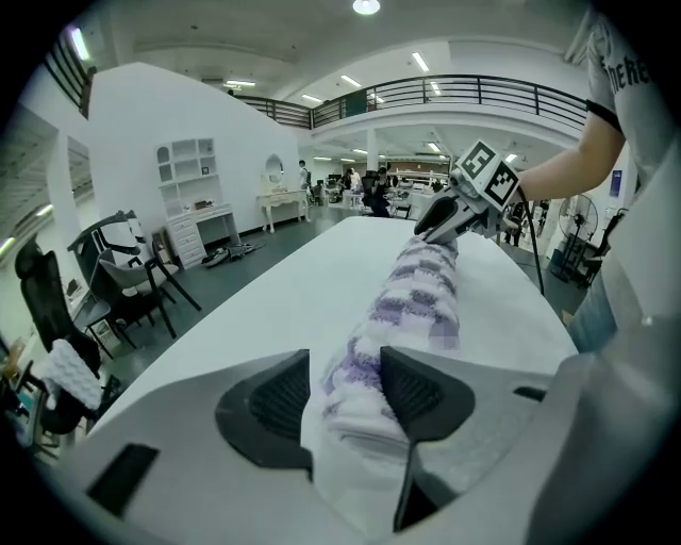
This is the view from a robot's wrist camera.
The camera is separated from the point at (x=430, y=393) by 6.2 centimetres.
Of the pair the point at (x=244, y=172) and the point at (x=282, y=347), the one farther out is the point at (x=244, y=172).
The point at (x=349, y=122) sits 370.8 centimetres from the camera.
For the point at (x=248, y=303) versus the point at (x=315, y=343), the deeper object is the point at (x=248, y=303).
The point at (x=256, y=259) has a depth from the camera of 208.1 centimetres.
